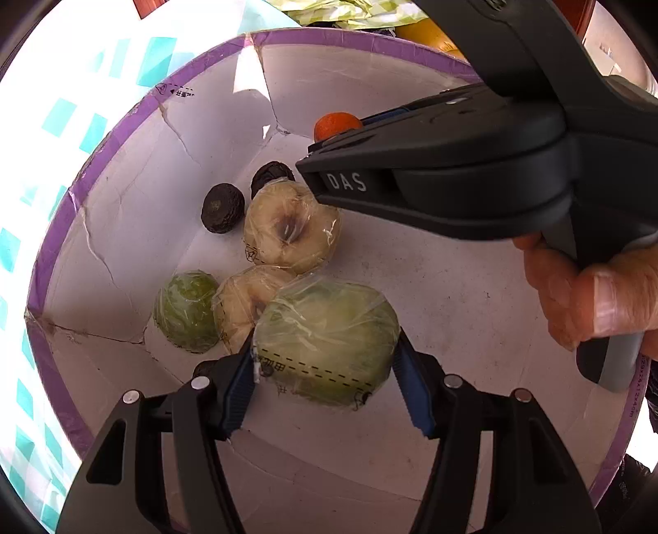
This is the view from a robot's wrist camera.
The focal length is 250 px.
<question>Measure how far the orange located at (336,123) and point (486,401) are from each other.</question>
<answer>16 cm</answer>
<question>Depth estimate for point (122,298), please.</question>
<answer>14 cm</answer>
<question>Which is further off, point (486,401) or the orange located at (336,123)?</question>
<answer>The orange located at (336,123)</answer>
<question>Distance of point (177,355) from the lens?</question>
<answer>16 cm</answer>
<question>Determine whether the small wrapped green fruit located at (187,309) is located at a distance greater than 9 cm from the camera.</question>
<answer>Yes</answer>
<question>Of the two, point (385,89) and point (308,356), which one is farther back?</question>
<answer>Point (385,89)</answer>
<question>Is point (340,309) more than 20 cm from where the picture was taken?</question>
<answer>No</answer>
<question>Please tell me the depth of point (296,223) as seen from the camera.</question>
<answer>15 cm</answer>
